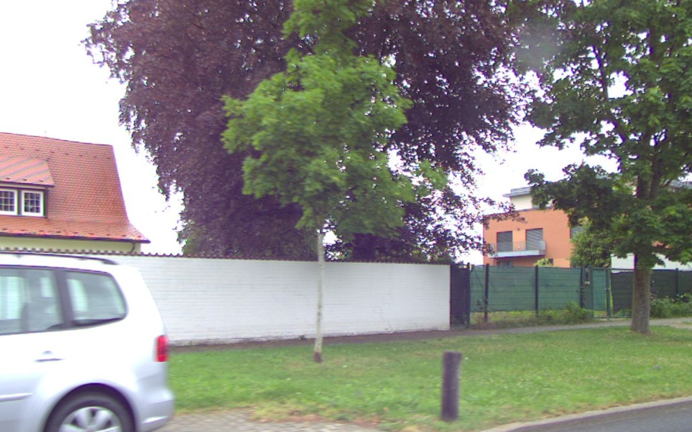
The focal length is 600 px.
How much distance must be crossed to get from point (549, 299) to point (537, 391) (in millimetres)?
15060

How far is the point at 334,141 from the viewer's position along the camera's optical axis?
1133cm

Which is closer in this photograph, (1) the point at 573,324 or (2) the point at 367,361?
(2) the point at 367,361

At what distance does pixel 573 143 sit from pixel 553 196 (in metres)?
1.43

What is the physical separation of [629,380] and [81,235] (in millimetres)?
22050

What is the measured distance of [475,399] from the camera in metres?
7.16

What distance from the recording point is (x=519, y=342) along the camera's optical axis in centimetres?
1374

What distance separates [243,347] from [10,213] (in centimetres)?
1909

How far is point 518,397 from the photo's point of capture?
719cm

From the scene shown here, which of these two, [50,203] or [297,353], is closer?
[297,353]

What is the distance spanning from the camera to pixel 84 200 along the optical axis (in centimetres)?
2850

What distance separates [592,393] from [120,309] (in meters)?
5.93

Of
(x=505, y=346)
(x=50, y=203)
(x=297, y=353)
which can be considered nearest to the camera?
(x=297, y=353)

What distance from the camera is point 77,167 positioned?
29.6 metres

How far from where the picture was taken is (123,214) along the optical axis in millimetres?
29091

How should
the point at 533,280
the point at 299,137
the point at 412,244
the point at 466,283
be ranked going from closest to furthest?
the point at 299,137, the point at 412,244, the point at 466,283, the point at 533,280

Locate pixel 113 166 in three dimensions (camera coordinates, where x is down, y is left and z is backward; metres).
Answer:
(-2.57, 12.24, -30.97)

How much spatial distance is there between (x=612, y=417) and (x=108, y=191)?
27333mm

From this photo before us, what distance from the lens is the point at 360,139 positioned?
10298mm

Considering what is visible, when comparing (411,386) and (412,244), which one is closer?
(411,386)

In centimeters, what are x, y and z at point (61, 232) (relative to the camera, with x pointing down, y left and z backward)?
(61, 1202, -2427)

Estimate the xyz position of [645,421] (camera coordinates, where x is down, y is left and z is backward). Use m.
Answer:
(2.26, -3.35, -7.16)

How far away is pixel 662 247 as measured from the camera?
17.2 m
